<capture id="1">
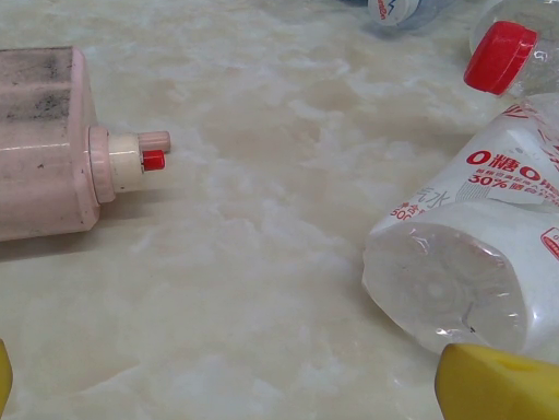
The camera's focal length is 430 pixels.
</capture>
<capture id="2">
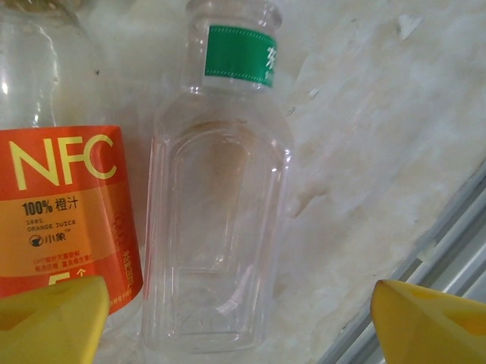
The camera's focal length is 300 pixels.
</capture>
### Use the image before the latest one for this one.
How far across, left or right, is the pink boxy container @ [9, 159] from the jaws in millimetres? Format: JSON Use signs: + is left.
{"left_mm": 78}

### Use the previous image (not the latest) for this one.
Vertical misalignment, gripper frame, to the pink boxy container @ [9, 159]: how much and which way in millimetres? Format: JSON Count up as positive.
{"up_mm": 19}

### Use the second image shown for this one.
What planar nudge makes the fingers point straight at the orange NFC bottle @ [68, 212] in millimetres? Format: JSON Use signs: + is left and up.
{"left_mm": 62, "up_mm": 16}

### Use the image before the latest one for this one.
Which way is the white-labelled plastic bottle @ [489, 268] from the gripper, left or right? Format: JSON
{"estimate": "right"}

